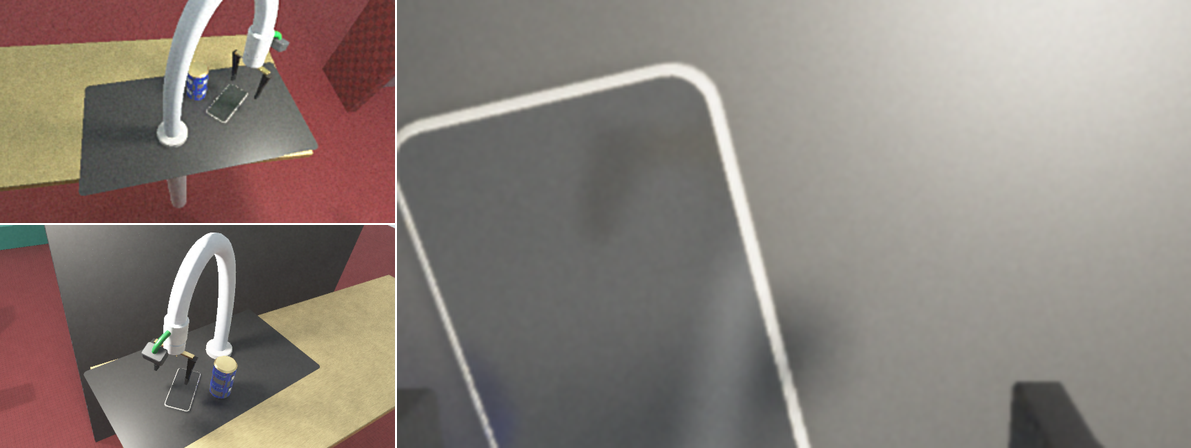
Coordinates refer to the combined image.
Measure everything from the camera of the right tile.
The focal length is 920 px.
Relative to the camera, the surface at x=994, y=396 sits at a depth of 22.9 centimeters.
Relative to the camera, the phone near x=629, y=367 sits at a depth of 21.7 centimeters.
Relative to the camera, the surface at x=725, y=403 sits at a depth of 22.0 centimeters.
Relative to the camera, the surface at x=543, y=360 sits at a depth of 21.7 centimeters.
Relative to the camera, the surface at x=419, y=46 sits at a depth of 20.6 centimeters.
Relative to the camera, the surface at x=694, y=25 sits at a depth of 20.5 centimeters.
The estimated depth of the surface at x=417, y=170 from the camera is 20.5 centimeters.
